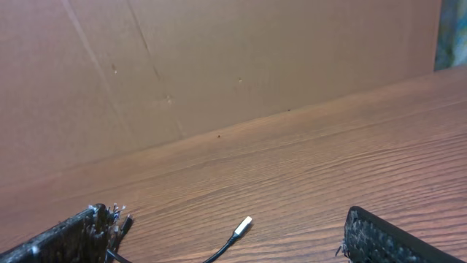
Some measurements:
Estimate the straight-line distance from the gripper tips to the silver plug near <243, 226>. Roughly is fine.
Answer:
Approximately 25 centimeters.
